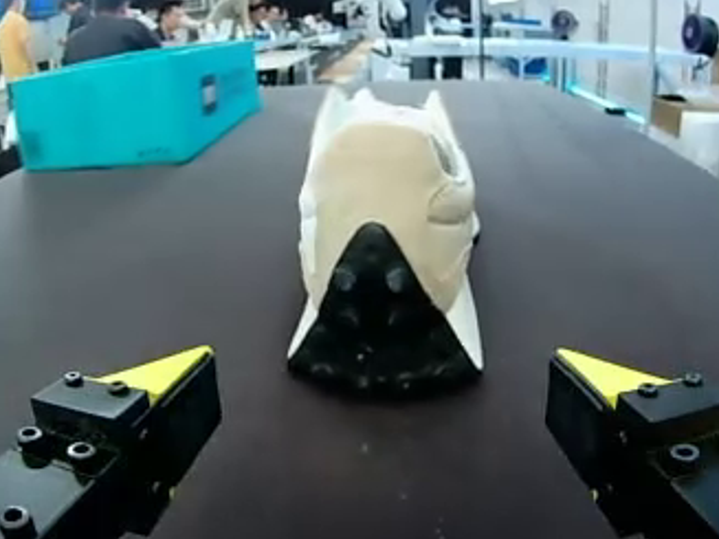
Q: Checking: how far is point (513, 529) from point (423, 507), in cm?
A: Just about 3.5 cm.
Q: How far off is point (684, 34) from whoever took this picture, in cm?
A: About 222.1 cm from the camera.
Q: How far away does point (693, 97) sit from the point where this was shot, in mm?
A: Point (693, 97) sits about 1642 mm away.
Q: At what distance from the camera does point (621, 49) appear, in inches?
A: It's about 78.7 in away.
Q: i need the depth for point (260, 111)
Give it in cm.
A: That's 82.7 cm.
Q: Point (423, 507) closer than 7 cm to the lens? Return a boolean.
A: false
